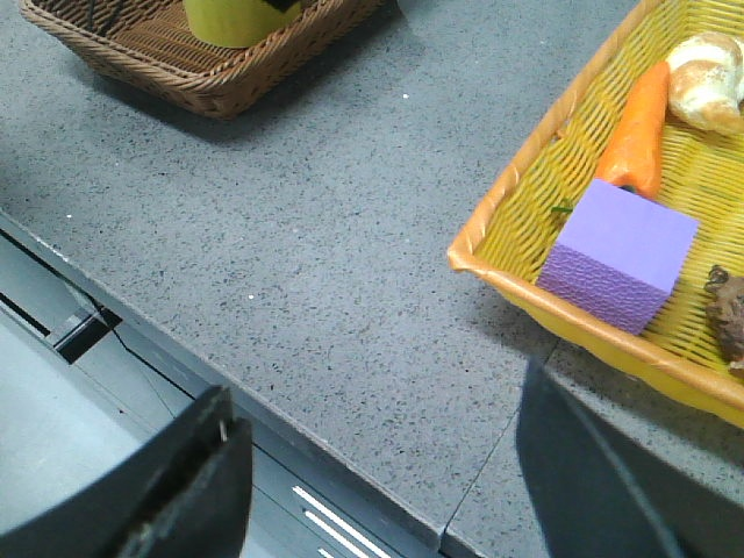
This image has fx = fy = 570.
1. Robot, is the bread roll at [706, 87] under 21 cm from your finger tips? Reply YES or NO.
NO
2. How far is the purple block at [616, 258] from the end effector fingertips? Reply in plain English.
Measured at the fingertips, my distance to the purple block at [616, 258] is 21.8 cm.
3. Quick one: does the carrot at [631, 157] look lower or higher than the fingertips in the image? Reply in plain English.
In the image, the carrot at [631, 157] appears higher than the fingertips.
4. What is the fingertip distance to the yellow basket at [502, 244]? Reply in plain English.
Straight-line range from the fingertips to the yellow basket at [502, 244]: 23.2 cm.
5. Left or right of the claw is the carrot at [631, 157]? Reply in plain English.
From the hand's current position, the carrot at [631, 157] is to the right.
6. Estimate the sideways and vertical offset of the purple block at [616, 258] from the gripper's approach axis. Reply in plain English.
The alignment correction needed for the purple block at [616, 258] in gripper coordinates is 12.2 cm to the right and 2.9 cm down.
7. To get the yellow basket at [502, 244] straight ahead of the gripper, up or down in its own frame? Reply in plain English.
In the gripper's own frame, pointing straight at the yellow basket at [502, 244] requires the gripper to move down.
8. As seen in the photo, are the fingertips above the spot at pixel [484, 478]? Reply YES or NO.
YES.
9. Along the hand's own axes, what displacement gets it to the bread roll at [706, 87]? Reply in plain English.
Using the gripper's own axes, the move from the fingertips to the bread roll at [706, 87] is 23.8 cm to the right, 4.5 cm up and 33.8 cm forward.
